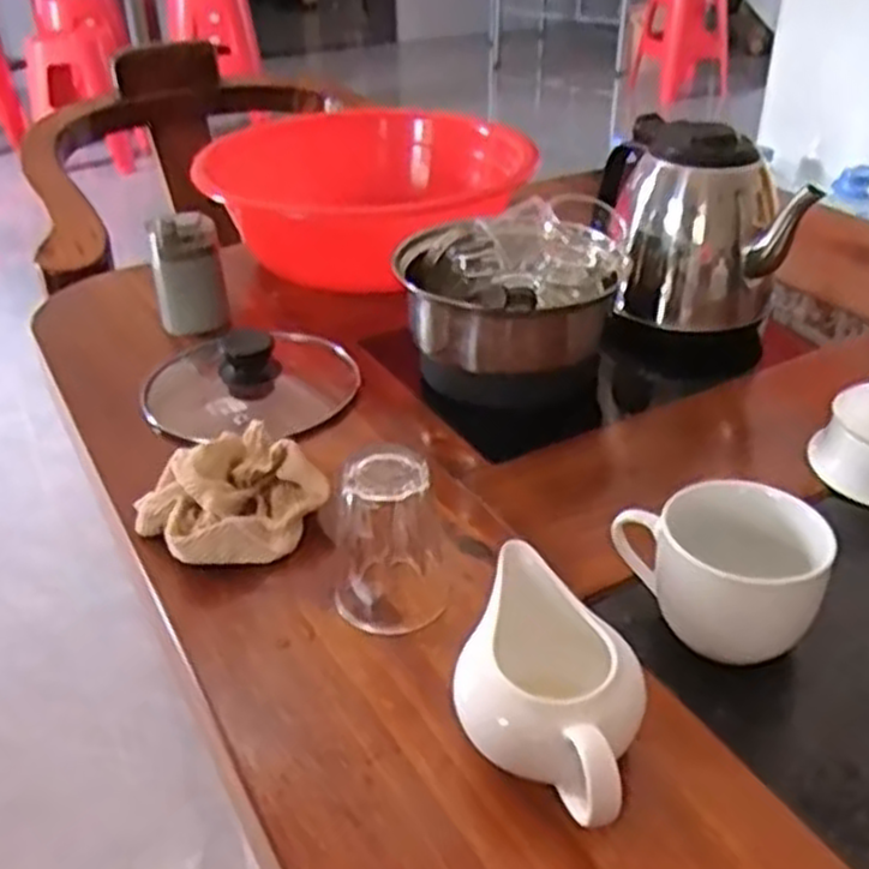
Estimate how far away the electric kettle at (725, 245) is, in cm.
72.5
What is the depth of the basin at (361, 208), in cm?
84.7
